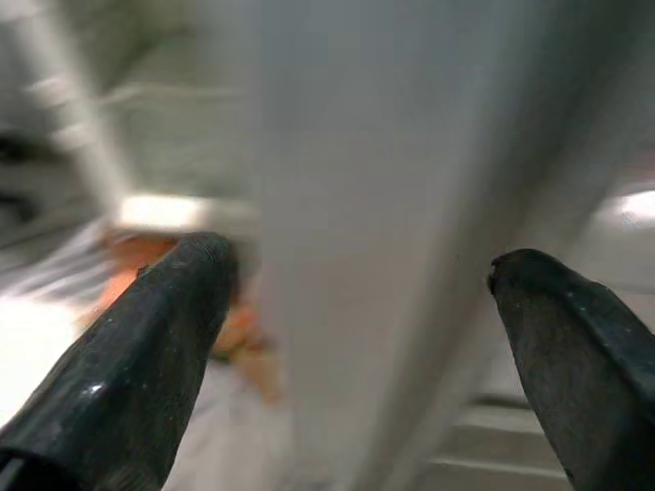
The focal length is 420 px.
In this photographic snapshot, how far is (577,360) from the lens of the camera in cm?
6.8

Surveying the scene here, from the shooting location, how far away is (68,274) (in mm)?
987

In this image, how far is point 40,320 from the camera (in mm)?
897

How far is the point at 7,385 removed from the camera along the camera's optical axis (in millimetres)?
800

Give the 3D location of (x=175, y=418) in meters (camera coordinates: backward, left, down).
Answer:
(-0.070, 0.026, 0.031)

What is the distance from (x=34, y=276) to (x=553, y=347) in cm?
117.2

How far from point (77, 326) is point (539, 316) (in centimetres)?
101.4

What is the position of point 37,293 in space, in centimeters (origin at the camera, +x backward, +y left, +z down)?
(-94.7, 67.2, 12.6)

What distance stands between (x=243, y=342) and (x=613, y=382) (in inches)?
31.47

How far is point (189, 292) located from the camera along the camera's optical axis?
7.5cm

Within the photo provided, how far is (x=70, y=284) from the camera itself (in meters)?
0.966

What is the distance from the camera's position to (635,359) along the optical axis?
2.36 inches

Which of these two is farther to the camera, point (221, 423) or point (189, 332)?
point (221, 423)

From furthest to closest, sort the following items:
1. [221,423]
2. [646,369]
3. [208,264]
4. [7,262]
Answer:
[7,262] > [221,423] > [208,264] > [646,369]

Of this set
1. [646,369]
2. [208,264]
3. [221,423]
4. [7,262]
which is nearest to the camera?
[646,369]

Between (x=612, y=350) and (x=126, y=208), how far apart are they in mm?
903

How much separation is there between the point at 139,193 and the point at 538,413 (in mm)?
860

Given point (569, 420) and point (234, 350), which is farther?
point (234, 350)

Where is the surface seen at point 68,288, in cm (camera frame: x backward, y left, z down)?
(-95.9, 60.8, 11.8)

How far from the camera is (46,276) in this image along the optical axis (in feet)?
3.214

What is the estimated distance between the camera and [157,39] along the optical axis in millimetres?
856

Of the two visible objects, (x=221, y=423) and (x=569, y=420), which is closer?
(x=569, y=420)
